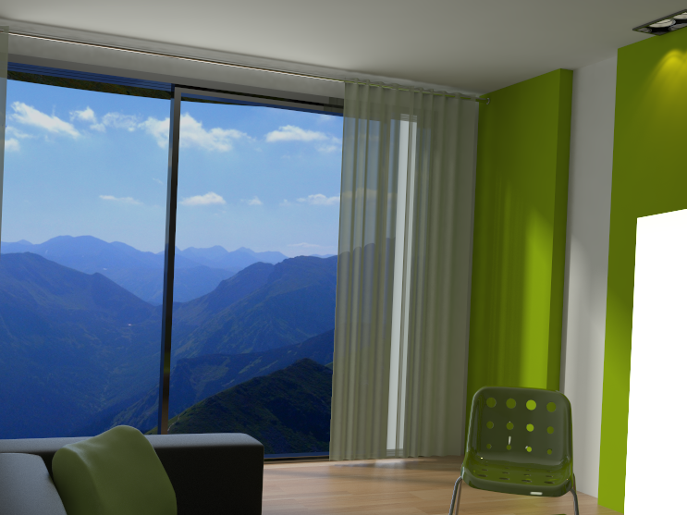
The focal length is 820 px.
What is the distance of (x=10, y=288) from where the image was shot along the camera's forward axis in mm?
10418

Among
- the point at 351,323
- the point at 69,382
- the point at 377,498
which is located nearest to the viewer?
the point at 377,498

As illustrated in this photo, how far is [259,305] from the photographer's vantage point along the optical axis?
11.5 metres

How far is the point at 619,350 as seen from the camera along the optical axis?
4689 millimetres

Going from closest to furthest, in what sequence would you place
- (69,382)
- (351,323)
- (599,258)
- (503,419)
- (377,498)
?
(503,419), (377,498), (599,258), (351,323), (69,382)

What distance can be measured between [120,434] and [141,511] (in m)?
0.27

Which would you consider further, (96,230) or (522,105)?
(96,230)

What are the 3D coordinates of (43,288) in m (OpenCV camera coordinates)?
(-3.95, 0.41, 10.63)

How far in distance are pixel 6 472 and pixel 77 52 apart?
3.27 meters

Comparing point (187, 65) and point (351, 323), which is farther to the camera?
point (351, 323)

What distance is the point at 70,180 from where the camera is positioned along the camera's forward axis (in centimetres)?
1081

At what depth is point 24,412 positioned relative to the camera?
10.5m

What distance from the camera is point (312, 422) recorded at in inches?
452

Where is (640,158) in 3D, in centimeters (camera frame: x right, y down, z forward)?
(164, -54, 465)

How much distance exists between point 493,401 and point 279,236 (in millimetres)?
6272

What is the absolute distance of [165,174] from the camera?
11311mm

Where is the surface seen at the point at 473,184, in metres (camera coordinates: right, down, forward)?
(0.95, -0.53, 6.09)

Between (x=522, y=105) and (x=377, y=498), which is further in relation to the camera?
(x=522, y=105)

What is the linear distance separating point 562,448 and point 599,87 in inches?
95.0

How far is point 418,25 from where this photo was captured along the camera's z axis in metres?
4.54

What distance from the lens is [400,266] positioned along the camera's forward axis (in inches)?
223

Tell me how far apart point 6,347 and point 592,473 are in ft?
26.2

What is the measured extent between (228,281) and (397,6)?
7.64 metres
